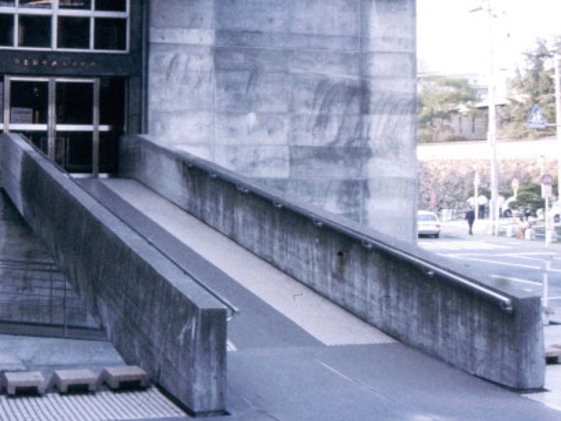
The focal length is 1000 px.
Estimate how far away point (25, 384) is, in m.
8.477
